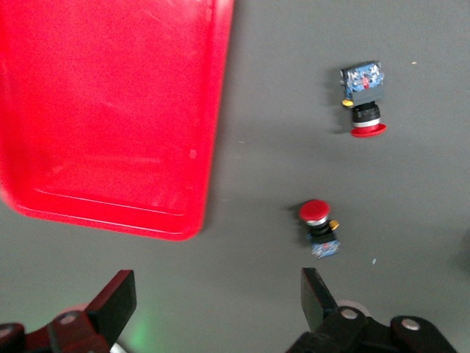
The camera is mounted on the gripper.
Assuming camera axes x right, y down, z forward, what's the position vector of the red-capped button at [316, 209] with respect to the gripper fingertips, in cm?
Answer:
11.3, -2.3, 20.6
